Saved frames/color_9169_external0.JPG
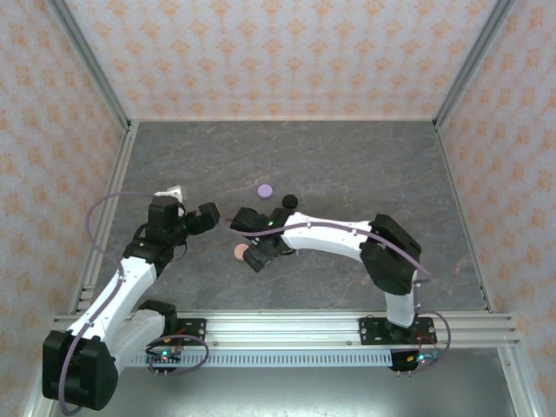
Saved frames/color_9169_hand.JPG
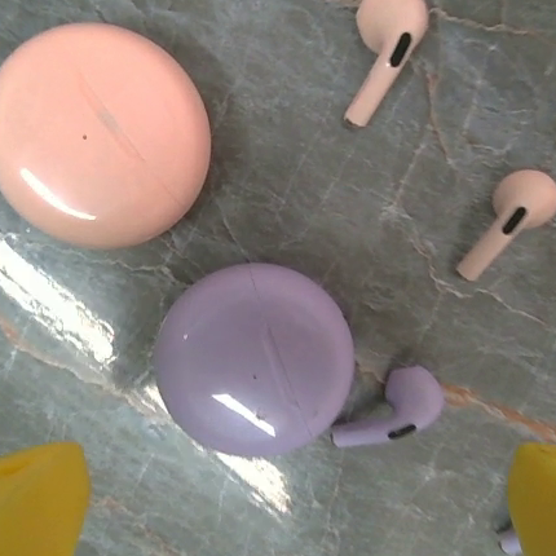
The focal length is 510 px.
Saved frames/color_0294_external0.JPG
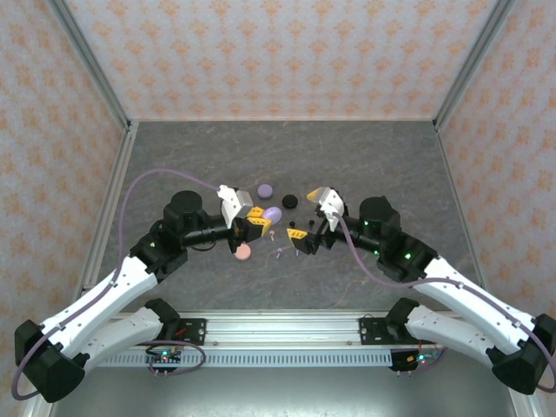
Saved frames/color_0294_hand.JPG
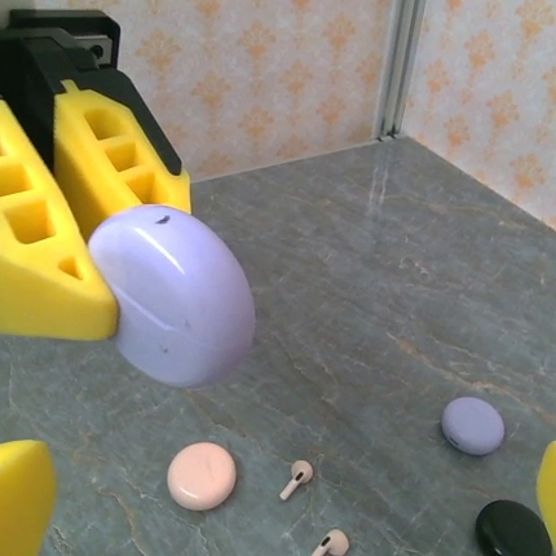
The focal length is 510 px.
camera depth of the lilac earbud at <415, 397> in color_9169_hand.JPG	5.3in
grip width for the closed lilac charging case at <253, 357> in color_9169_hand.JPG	1.9in
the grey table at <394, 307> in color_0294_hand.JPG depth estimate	21.0in
